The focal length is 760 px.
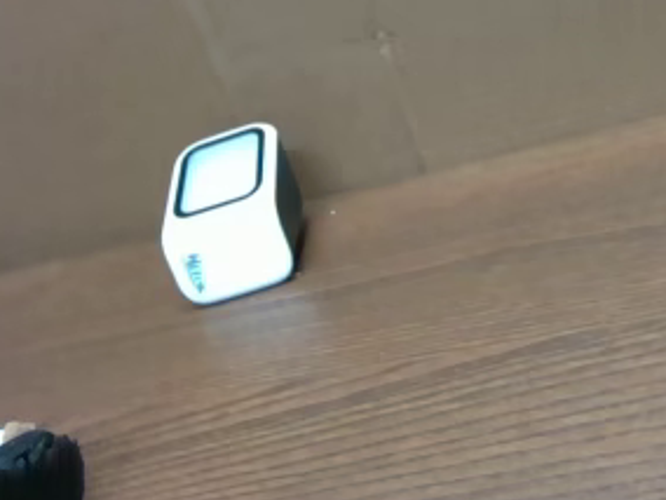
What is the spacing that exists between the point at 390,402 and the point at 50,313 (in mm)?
393

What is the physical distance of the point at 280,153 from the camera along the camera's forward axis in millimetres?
605

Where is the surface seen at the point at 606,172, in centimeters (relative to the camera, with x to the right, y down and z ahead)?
(19.8, -5.6, 52.8)

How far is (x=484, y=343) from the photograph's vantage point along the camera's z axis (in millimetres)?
419

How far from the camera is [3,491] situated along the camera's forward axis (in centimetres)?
8.8

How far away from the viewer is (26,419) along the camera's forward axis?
55.1 cm

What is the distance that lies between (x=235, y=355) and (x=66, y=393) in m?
0.130

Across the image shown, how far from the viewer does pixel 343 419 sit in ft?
1.360

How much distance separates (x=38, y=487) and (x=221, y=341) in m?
0.446

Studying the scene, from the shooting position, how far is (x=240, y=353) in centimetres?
51.5

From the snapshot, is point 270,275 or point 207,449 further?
point 270,275

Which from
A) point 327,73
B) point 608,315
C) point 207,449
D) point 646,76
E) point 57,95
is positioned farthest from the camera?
point 57,95

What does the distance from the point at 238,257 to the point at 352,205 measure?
0.127m

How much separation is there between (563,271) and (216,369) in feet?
0.751

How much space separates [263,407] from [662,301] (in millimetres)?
230

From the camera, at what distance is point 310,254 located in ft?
1.969

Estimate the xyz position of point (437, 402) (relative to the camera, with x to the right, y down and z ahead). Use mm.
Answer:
(55, 78, 394)

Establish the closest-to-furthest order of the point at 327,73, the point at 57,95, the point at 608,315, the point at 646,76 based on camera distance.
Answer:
the point at 608,315
the point at 646,76
the point at 327,73
the point at 57,95

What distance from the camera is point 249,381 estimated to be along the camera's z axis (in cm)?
48.3

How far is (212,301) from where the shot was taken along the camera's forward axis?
23.10 inches

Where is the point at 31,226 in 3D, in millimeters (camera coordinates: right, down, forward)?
(-299, -26, 820)

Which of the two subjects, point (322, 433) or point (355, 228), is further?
point (355, 228)

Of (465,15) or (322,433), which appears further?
(465,15)
